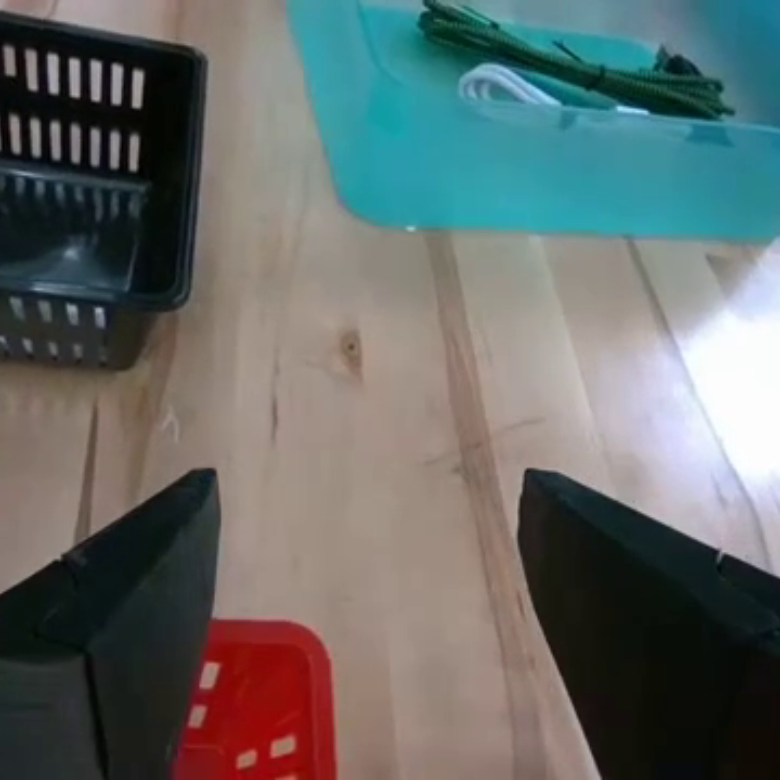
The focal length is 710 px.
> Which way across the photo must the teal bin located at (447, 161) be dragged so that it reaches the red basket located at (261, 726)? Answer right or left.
Left
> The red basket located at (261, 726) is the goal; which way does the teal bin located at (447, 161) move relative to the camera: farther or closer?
Closer
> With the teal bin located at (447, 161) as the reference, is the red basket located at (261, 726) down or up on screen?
Down
